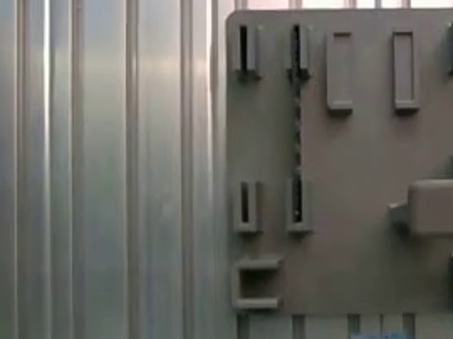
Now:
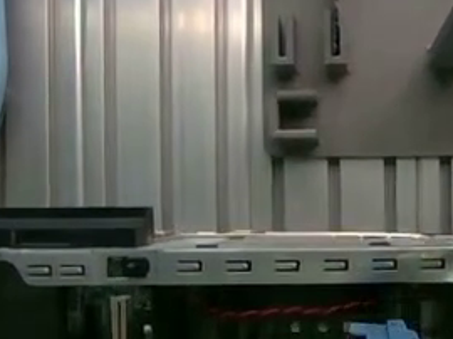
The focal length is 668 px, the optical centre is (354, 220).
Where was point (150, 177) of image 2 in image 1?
[117, 333]
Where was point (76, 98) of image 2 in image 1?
[44, 255]
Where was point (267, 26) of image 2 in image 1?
[231, 186]
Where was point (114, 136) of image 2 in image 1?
[82, 293]
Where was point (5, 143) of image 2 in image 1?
out of view
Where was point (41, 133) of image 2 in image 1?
[9, 290]
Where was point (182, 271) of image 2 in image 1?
out of view
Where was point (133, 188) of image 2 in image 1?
out of view
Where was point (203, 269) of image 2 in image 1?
out of view
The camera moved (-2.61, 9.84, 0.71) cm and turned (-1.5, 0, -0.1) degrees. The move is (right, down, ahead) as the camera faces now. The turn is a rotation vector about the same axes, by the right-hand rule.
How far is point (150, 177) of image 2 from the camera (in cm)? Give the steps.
Same point in image 1: (117, 333)
Lens distortion: small
Without the rotation = (117, 333) rotated by (1.5, 0, 0.1) degrees = (118, 315)
Shift in y = 315 - 177 = 138 px
Pixels from centre = 315 - 220 = 95 px
Depth = (focal length * move down - pixels from centre * move ahead) / shift = (668 * 9.84 - 95 * 0.71) / 138 = (6573.12 - 67.45) / 138 = 6505.67 / 138 = 47.1 cm
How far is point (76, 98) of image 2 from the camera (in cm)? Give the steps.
Same point in image 1: (44, 255)
Lens distortion: small
Without the rotation = (44, 255) rotated by (1.5, 0, 0.1) degrees = (44, 237)
Shift in y = 237 - 98 = 139 px
Pixels from centre = 237 - 220 = 17 px
Depth = (focal length * move down - pixels from centre * move ahead) / shift = (668 * 9.84 - 17 * 0.71) / 139 = (6573.12 - 12.07) / 139 = 6561.05 / 139 = 47.2 cm
